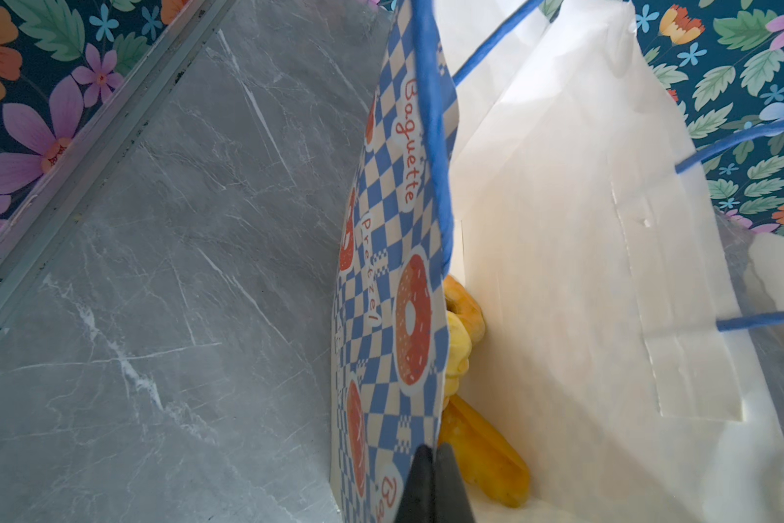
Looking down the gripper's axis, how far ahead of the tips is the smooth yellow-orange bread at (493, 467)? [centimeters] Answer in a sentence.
Only counting the approach direction, the smooth yellow-orange bread at (493, 467) is forward of the fingertip plane by 9.8 centimetres.
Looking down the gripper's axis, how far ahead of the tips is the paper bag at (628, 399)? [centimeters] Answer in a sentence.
Only counting the approach direction, the paper bag at (628, 399) is forward of the fingertip plane by 7.1 centimetres.
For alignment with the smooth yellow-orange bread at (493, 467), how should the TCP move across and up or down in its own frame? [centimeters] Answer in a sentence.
In gripper coordinates, pointing the fingers straight at the smooth yellow-orange bread at (493, 467) calls for a shift of 4.3 centimetres right and 14.5 centimetres down.
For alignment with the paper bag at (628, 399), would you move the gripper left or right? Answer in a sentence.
For alignment with the paper bag at (628, 399), the direction of travel is right.
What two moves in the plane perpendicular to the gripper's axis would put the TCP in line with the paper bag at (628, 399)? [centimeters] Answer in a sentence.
To line the gripper up with the paper bag at (628, 399) in its own frame, it should move 10.7 centimetres right and 5.3 centimetres down.
